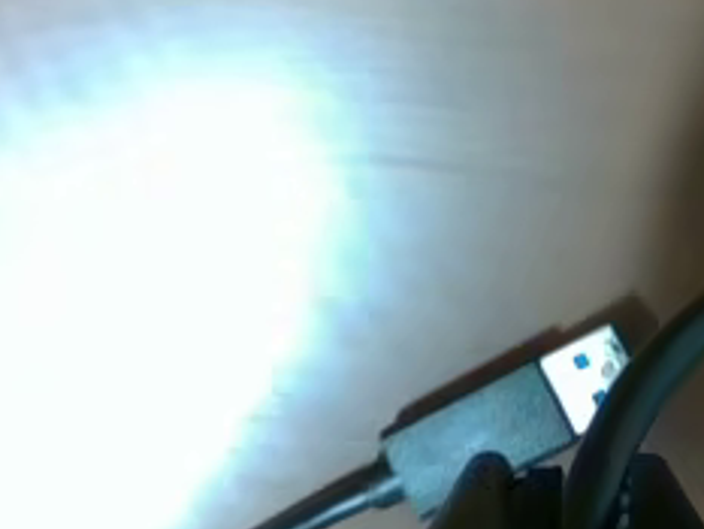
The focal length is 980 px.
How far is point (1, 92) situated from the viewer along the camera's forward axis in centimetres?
16.0

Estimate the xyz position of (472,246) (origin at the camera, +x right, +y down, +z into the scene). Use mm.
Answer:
(19, -3, 150)

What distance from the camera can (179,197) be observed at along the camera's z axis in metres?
0.16

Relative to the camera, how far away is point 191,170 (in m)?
0.16

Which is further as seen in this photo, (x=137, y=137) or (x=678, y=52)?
(x=137, y=137)

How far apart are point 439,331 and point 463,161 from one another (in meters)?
0.03

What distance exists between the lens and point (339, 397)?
0.16 meters

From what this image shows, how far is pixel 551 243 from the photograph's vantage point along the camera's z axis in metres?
0.15

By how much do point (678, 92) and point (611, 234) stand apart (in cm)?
2.4

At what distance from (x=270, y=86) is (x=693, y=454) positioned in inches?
3.42

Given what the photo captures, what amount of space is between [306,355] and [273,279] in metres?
0.01

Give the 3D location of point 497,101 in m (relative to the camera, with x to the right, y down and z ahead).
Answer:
(0.021, -0.024, 0.144)

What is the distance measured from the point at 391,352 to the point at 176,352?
34mm

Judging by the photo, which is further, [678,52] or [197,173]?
[197,173]

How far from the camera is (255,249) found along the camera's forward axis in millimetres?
158

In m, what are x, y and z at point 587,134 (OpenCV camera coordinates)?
(0.035, -0.019, 0.142)

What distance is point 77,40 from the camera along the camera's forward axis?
0.15 m

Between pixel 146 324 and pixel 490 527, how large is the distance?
0.317 ft

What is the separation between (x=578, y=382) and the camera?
0.15 meters

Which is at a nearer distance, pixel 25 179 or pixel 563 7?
pixel 563 7

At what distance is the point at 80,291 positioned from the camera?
16.6 cm
